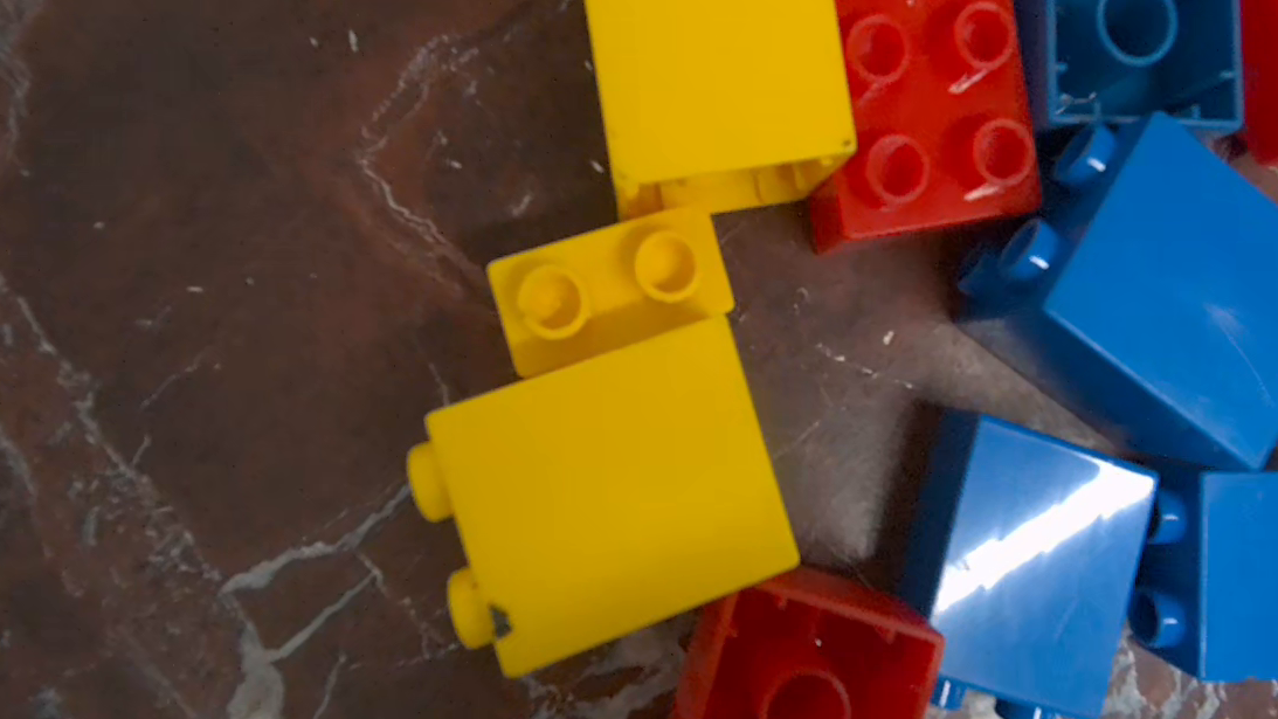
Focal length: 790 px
Would a coin placed midway between the yellow lego at (600, 472) and the red lego at (943, 165) be on the right of the red lego at (943, 165) in the photo?
Answer: No.
For the red lego at (943, 165) to come early in a sideways sweep across the picture, which side should the sweep start on, right or left?
Answer: Right.
Rejecting the object shown higher in the frame, which of the yellow lego at (600, 472) or the red lego at (943, 165) would be chosen?
Answer: The yellow lego.
